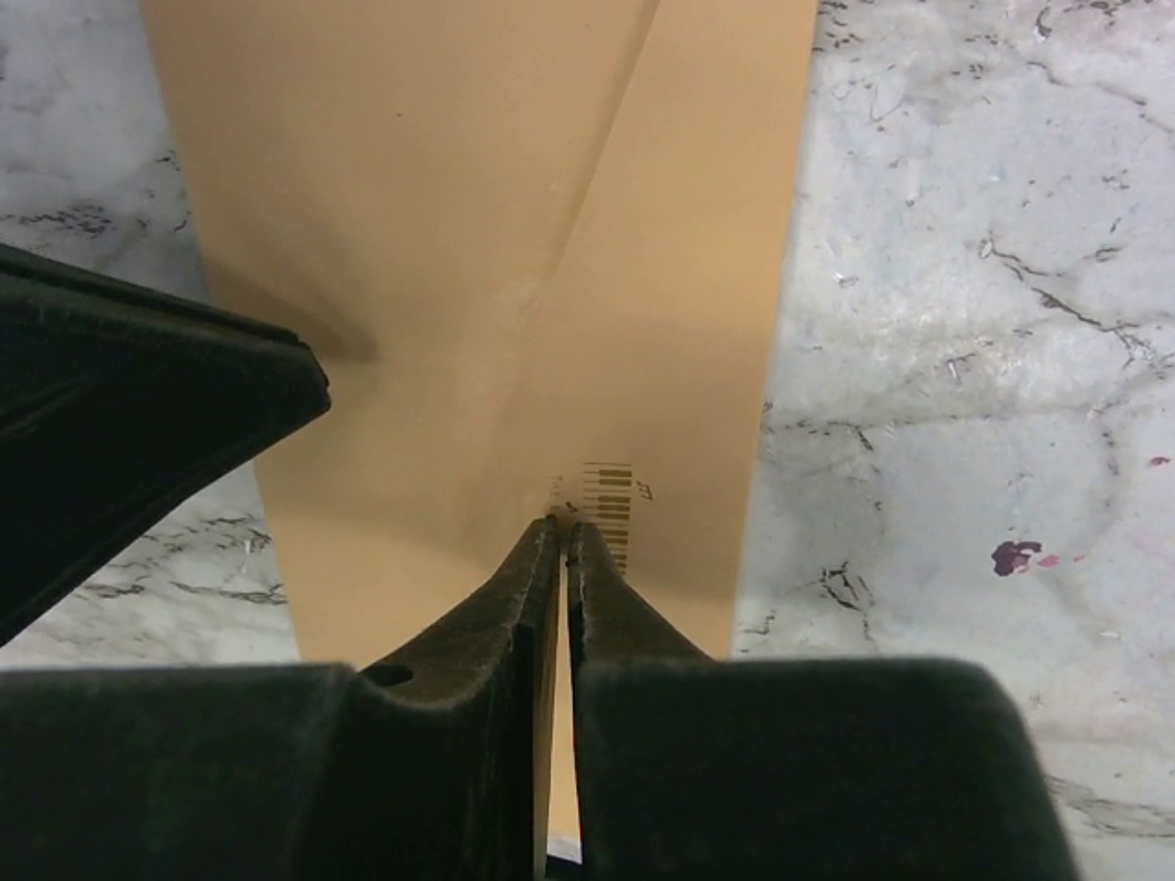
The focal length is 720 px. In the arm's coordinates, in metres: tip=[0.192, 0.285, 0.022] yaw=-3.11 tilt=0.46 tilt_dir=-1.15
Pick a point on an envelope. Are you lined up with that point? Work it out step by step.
Envelope: pixel (507, 206)
Going straight down, the gripper lands at: (572, 522)
Gap right in the image ≈ -0.008 m
Gap up in the image ≈ 0.065 m
Image right, in the arm's axes = (cos(yaw), sin(yaw)) = (cos(-3.11), sin(-3.11)) = (-1.000, -0.032)
Image up, in the arm's axes = (-sin(yaw), cos(yaw)) = (0.032, -1.000)
Move = gap right · image right + gap up · image up = -0.008 · (-1.000, -0.032) + 0.065 · (0.032, -1.000) = (0.010, -0.065) m
New position = tip + move = (0.192, 0.285) + (0.010, -0.065) = (0.202, 0.220) m
Distance to move = √(0.010² + (-0.065)²) = 0.066 m
Lined up (within 0.02 m)? 0.066 ≥ 0.02, so no
